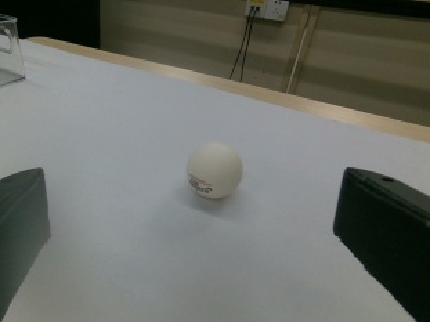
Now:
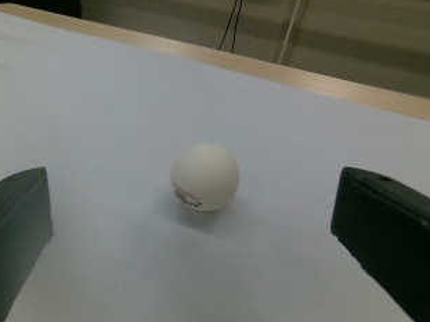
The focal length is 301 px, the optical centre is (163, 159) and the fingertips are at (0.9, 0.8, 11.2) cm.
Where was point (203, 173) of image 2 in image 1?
[213, 164]
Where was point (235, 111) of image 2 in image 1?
[242, 126]
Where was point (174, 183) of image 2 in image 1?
[189, 172]
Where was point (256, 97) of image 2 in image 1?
[260, 115]
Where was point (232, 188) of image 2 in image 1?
[238, 179]
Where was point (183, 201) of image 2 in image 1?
[196, 188]
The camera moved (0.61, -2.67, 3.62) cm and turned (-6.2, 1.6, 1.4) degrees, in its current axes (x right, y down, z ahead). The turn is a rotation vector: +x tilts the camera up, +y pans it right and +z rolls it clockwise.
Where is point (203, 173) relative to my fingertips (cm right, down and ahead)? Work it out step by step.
Match in image 1: (213, 164)
Lens distortion: small
Corrected for the turn = (213, 164) rotated by (6.2, -1.6, -1.4) degrees = (204, 130)
Disparity in y = 130 - 173 = -43 px
Pixels from centre = 130 - 159 = -29 px
Depth = (focal length × move down - pixels from centre × move ahead) / disparity = (301 × (-2.67) - (-29) × 3.62) / (-43) = (-803.67 - (-104.98)) / (-43) = -698.69 / (-43) = 16.2 cm
Right of the camera = (x - centre x) × depth / focal length = (203 - 163) × 16.2 / 301 = 2.2 cm
Down from the camera = (y - centre y) × depth / focal length = (173 - 159) × 16.2 / 301 = 0.8 cm
Offset = (right, down, depth) - fingertips = (2.2, 0.8, 16.2) - (0.9, 0.8, 11.2) = (1.3, 0.0, 5.0) cm
If I closed now, would that point be between the fingertips? no
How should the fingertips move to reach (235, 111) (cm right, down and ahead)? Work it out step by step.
Match in image 1: (242, 126)
Lens distortion: small
Corrected for the turn = (242, 126) rotated by (6.2, -1.6, -1.4) degrees = (233, 91)
Disparity in y = 91 - 111 = -20 px
Pixels from centre = 91 - 159 = -68 px
Depth = (focal length × move down - pixels from centre × move ahead) / disparity = (301 × (-2.67) - (-68) × 3.62) / (-20) = (-803.67 - (-246.16)) / (-20) = -557.51 / (-20) = 27.9 cm
Right of the camera = (x - centre x) × depth / focal length = (235 - 163) × 27.9 / 301 = 6.7 cm
Down from the camera = (y - centre y) × depth / focal length = (111 - 159) × 27.9 / 301 = -4.4 cm
Offset = (right, down, depth) - fingertips = (6.7, -4.4, 27.9) - (0.9, 0.8, 11.2) = (5.8, -5.2, 16.7) cm
If I closed now, would that point be between the fingertips? no
